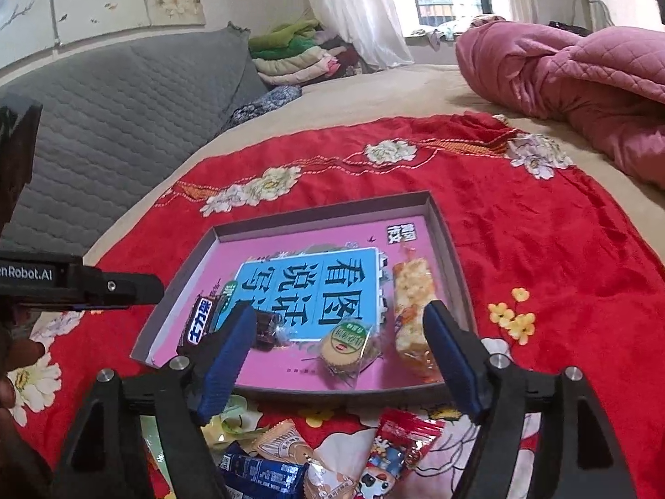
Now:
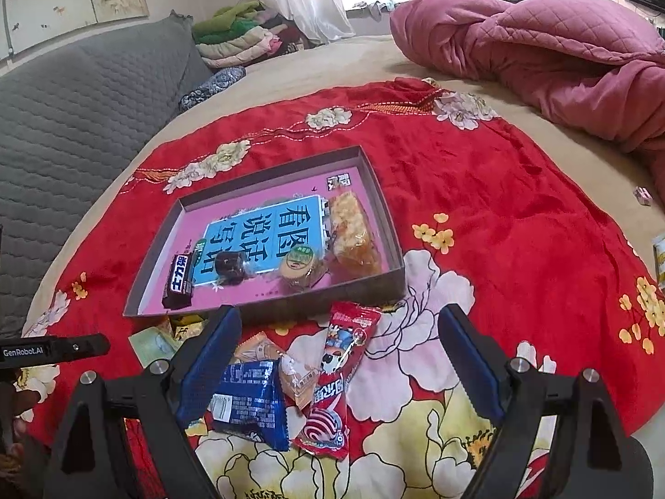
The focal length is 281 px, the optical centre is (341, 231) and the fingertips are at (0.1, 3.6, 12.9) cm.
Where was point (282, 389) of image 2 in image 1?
[305, 495]
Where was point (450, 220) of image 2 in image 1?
[531, 299]
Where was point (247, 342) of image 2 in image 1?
[270, 432]
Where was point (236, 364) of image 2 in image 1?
[252, 459]
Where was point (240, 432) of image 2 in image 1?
out of view
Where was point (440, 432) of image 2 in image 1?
out of view
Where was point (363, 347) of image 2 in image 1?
[414, 467]
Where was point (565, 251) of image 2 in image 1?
[648, 342]
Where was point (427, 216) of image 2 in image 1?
[505, 292]
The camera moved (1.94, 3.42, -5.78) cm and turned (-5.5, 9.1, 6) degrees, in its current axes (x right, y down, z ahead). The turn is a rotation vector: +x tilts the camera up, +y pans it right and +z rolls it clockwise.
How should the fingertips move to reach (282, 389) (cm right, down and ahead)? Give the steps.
Match in image 1: (305, 495)
Lens distortion: too large to triangulate
Depth by eye ~ 18.1 cm
Right of the camera ~ -4.4 cm
Down from the camera ~ 11.7 cm
From the fingertips = (right, down, depth) - fingertips = (-4.4, 11.7, 18.1) - (0.1, 3.6, 12.9) = (-4.5, 8.1, 5.2) cm
Between the fingers? no
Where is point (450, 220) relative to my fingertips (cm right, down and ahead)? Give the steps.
Match in image 1: (531, 299)
Lens distortion: too large to triangulate
Depth by eye ~ 28.1 cm
Right of the camera ~ 11.5 cm
Down from the camera ~ -1.1 cm
From the fingertips = (right, down, depth) - fingertips = (11.5, -1.1, 28.1) - (0.1, 3.6, 12.9) = (11.4, -4.7, 15.2) cm
Between the fingers? no
